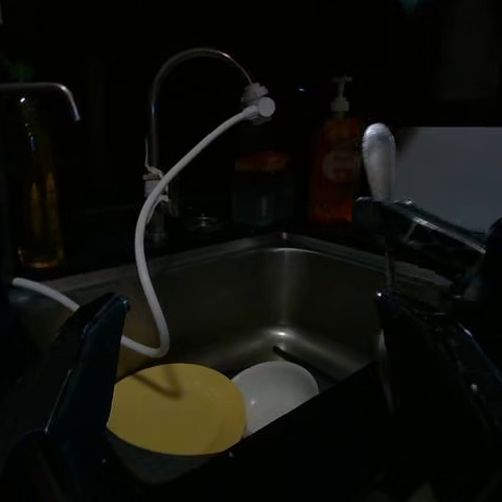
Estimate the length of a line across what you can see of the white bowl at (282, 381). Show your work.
True size ≈ 9.9 cm
Edge pixels: (244, 404), (304, 368)
Size in pixels = sqrt((304 - 244)^2 + (404 - 368)^2) = 70 px
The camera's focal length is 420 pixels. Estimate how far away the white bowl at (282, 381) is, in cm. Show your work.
Distance = focal length * true size / size in pixels = 420 * 9.9 / 70 = 59.4 cm
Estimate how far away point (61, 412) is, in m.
0.07
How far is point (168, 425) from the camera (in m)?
0.57
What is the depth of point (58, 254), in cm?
58.5
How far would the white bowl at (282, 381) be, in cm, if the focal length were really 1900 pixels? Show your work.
Distance = focal length * true size / size in pixels = 1900 * 9.9 / 70 = 268.7 cm
